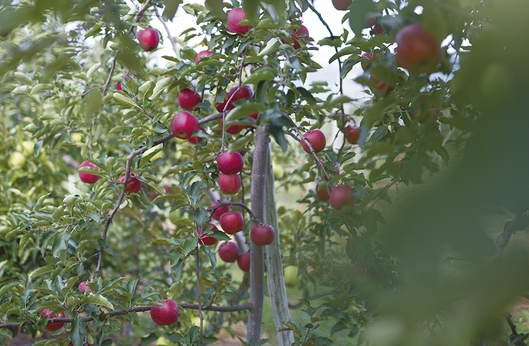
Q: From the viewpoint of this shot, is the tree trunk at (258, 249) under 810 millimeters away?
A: No
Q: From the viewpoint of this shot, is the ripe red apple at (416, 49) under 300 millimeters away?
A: No
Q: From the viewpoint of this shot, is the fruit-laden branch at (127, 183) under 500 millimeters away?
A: No
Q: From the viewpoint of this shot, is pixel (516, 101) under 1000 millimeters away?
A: Yes
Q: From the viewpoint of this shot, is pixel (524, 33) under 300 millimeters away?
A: No
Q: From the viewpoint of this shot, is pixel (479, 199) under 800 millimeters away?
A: Yes
